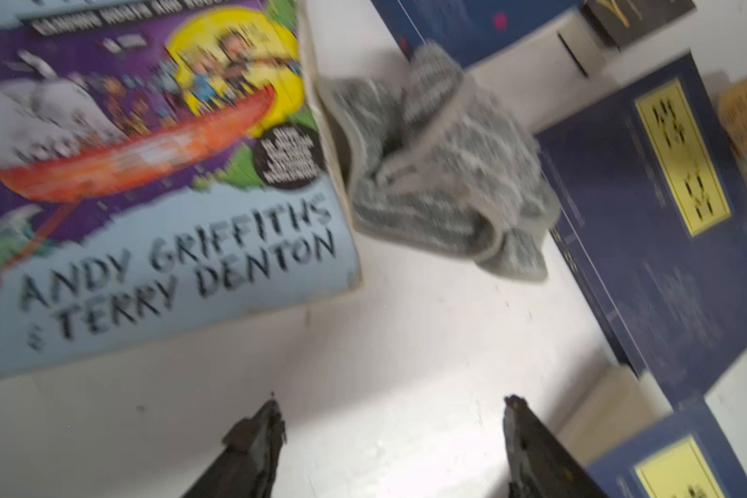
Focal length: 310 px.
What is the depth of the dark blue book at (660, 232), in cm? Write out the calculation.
Physical span ≈ 18.9 cm
Opposite edges: (602, 100), (722, 373)
Apparent span = √((722 − 602)² + (373 − 100)²) = 298 px
Depth = focal length × physical span ÷ apparent span = 310 × 18.9 ÷ 298 = 19.7 cm
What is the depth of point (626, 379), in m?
0.181
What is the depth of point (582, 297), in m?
0.201
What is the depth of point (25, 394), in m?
0.125
